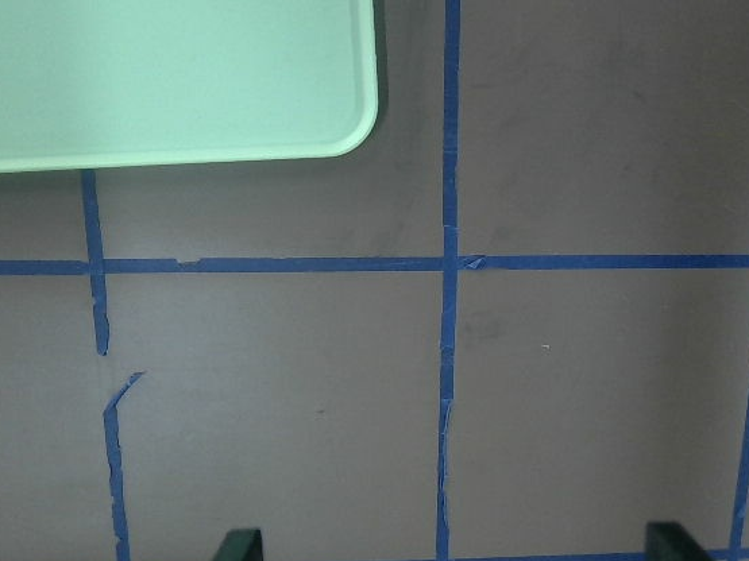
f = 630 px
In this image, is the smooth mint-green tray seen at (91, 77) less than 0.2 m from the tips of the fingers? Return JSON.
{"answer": false}
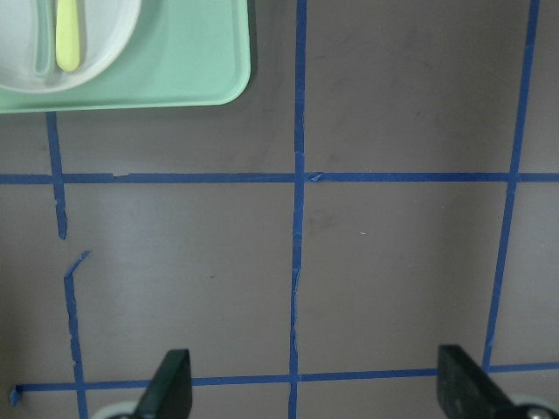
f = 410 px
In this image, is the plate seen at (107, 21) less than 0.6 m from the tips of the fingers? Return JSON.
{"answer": true}
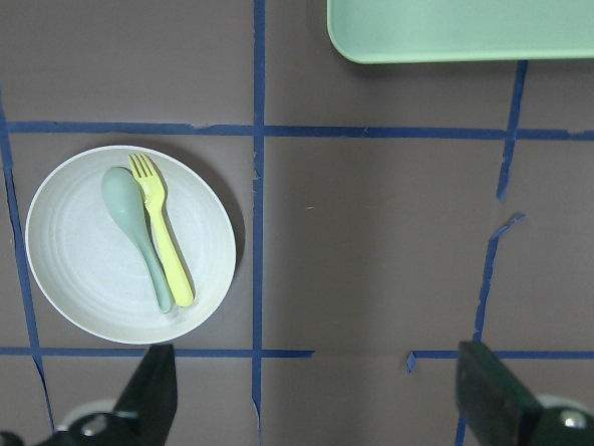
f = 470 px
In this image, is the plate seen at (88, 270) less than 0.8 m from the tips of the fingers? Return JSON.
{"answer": true}
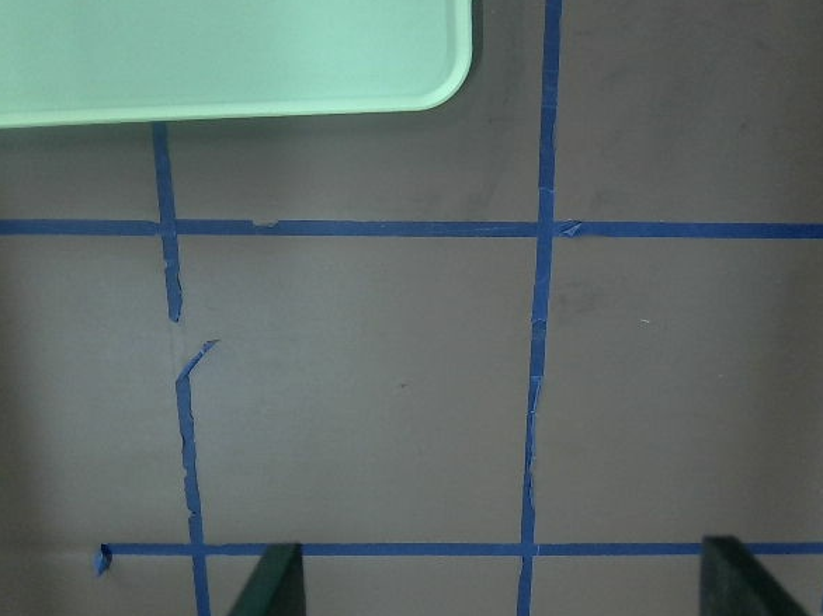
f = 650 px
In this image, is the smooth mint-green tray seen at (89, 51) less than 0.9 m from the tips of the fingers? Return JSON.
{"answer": true}
